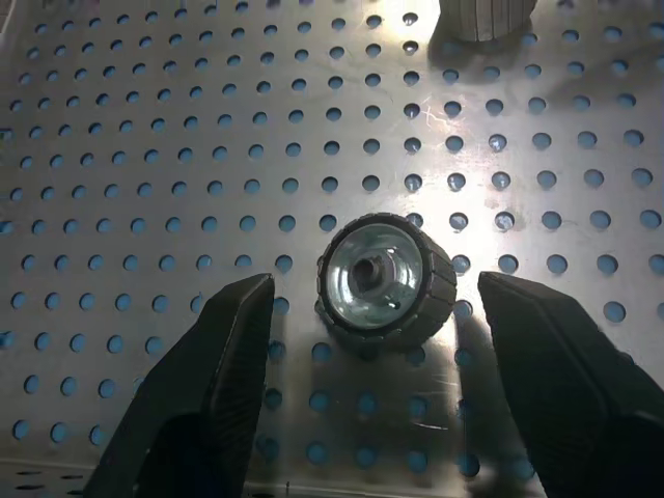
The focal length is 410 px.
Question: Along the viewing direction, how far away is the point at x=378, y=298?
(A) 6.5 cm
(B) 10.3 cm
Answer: (B)

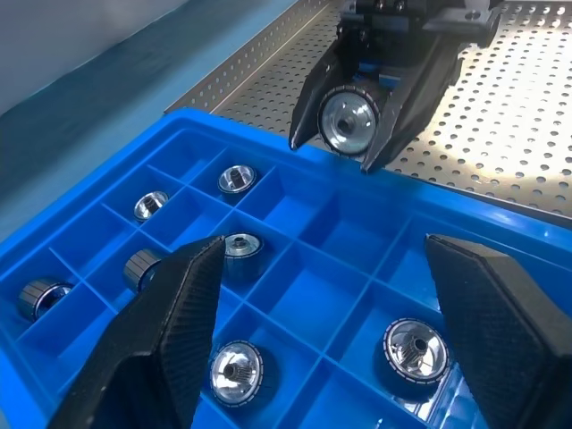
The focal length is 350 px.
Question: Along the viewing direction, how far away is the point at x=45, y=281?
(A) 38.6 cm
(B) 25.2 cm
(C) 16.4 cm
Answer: (B)

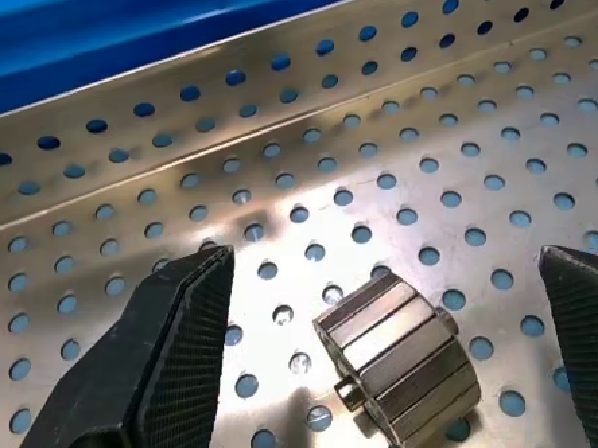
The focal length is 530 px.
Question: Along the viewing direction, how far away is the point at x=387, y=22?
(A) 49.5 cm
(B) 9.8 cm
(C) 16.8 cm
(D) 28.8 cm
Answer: (C)

